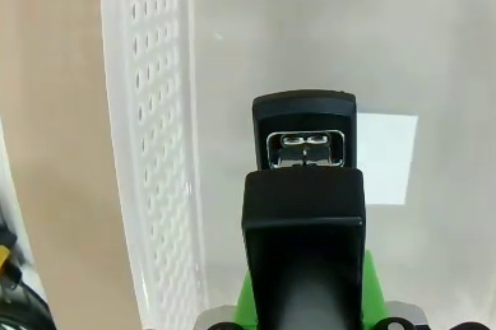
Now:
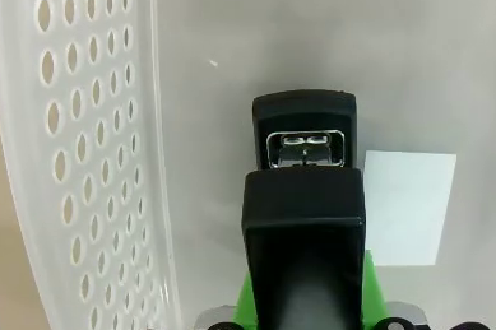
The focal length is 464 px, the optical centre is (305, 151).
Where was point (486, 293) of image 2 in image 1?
[448, 232]
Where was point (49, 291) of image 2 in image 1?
[125, 203]
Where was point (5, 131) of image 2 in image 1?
[109, 88]
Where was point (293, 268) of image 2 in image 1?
on the gripper
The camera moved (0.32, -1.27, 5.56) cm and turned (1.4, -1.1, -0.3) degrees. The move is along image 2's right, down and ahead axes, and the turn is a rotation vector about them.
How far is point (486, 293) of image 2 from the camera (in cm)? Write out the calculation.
In image 1: (448, 232)
Lens distortion: too large to triangulate
Depth ≈ 19.5 cm
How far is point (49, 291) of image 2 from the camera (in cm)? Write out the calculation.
In image 1: (125, 203)
Lens distortion: too large to triangulate
Depth ≈ 9.9 cm
